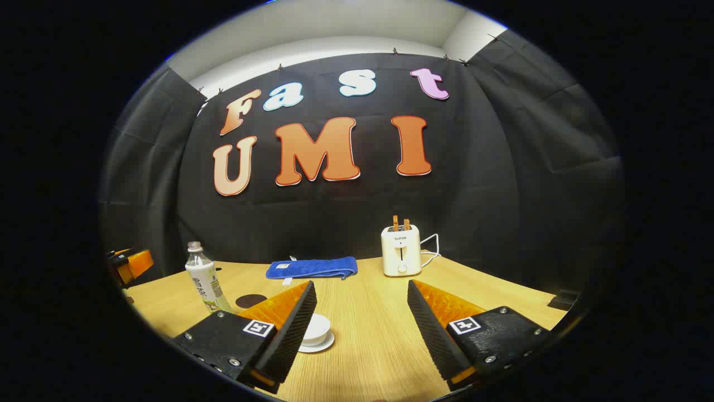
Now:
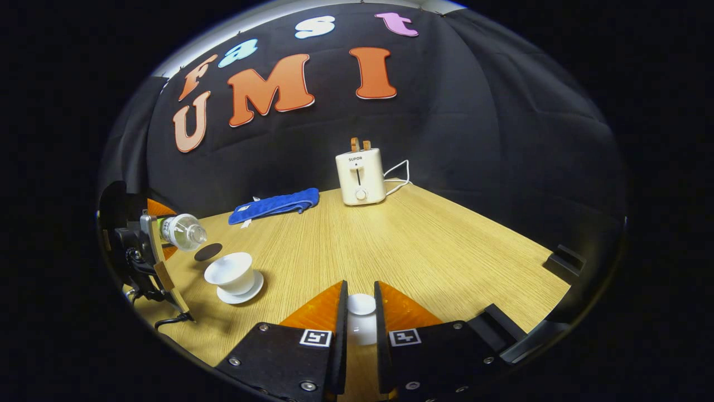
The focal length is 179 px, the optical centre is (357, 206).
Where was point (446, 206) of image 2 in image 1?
[474, 276]
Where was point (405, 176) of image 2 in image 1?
[434, 249]
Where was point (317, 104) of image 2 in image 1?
[361, 177]
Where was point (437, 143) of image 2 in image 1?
[464, 216]
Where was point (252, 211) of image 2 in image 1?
[293, 271]
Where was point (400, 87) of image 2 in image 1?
[434, 162]
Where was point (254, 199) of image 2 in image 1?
[291, 258]
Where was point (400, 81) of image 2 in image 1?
[434, 154]
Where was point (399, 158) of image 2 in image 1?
[430, 232]
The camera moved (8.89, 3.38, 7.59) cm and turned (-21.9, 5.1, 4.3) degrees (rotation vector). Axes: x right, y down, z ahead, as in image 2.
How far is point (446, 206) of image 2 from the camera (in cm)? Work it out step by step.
Match in image 1: (474, 276)
Lens distortion: too large to triangulate
Estimated depth ≈ 40.0 cm
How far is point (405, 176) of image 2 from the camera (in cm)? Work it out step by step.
Match in image 1: (434, 249)
Lens distortion: too large to triangulate
Estimated depth ≈ 75.0 cm
